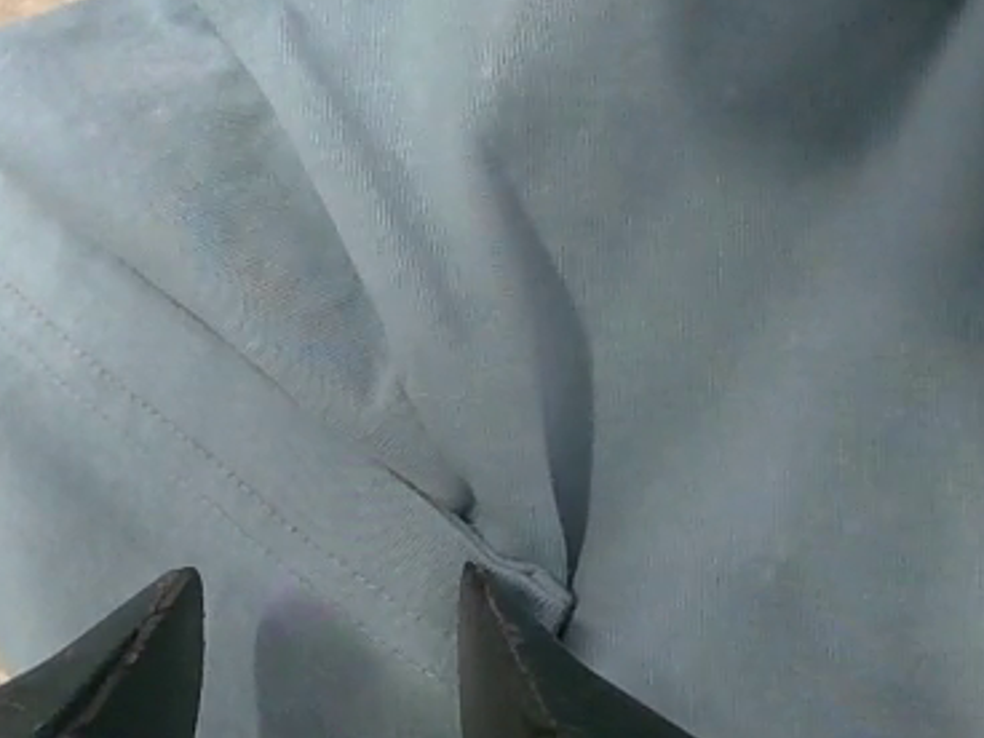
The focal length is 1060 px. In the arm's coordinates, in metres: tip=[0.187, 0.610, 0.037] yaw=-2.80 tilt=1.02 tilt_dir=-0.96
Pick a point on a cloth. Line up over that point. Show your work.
Cloth: at (707, 276)
Spot straight below the gripper: (370, 592)
Error right in the image ≈ 0.052 m
Error up in the image ≈ 0.044 m
Image right, in the arm's axes = (cos(yaw), sin(yaw)) = (cos(-2.80), sin(-2.80)) = (-0.942, -0.335)
Image up, in the arm's axes = (-sin(yaw), cos(yaw)) = (0.335, -0.942)
Move = error right · image right + error up · image up = 0.052 · (-0.942, -0.335) + 0.044 · (0.335, -0.942) = (-0.034, -0.059) m
Goal = tip + move = (0.187, 0.610) + (-0.034, -0.059) = (0.153, 0.551) m
Distance to move = √((-0.034)² + (-0.059)²) = 0.068 m
Lined up before moving (within 0.02 m)? 0.068 ≥ 0.02, so no
